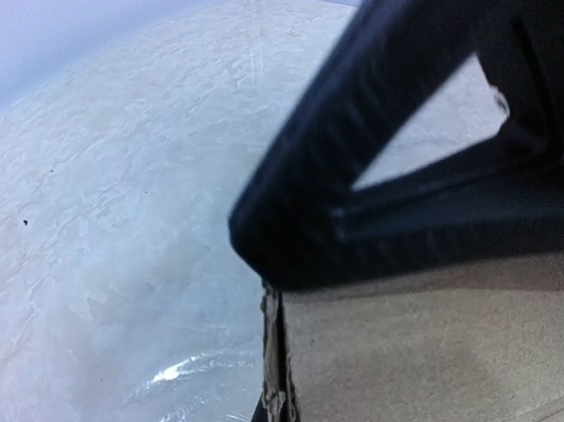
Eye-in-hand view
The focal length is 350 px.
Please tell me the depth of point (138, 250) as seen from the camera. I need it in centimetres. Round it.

~19 cm

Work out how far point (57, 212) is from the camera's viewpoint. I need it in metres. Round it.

~0.21 m

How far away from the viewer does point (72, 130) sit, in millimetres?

~278 mm

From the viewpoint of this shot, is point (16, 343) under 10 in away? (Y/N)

Y

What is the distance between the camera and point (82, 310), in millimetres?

~160 mm

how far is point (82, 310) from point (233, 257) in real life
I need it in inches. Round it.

~3 in

